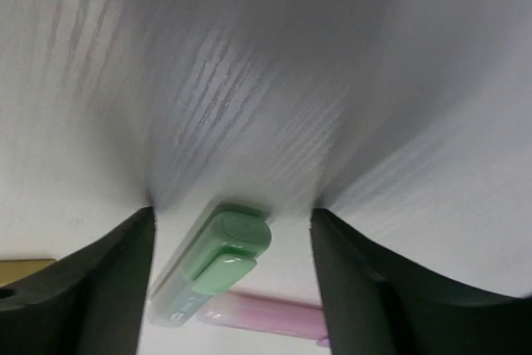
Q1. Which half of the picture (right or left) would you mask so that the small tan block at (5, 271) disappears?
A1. left

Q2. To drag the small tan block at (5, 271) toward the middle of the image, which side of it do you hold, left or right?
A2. right

